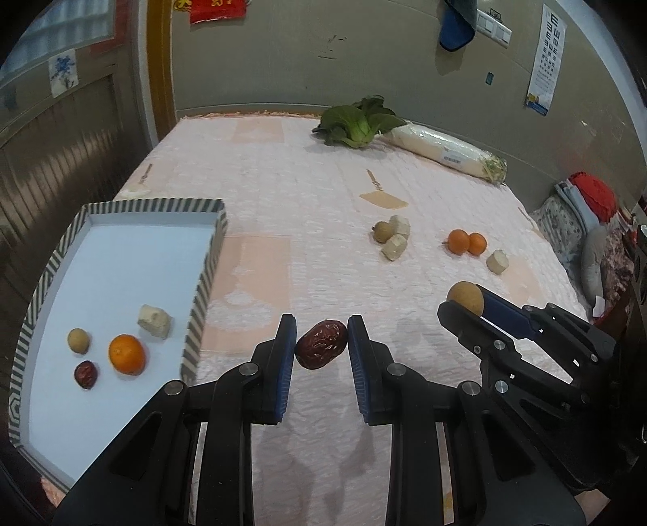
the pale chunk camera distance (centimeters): 16.4
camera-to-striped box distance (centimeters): 19.3
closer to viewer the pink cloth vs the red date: red date
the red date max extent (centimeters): 2.9
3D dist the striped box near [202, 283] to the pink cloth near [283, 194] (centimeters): 18.1
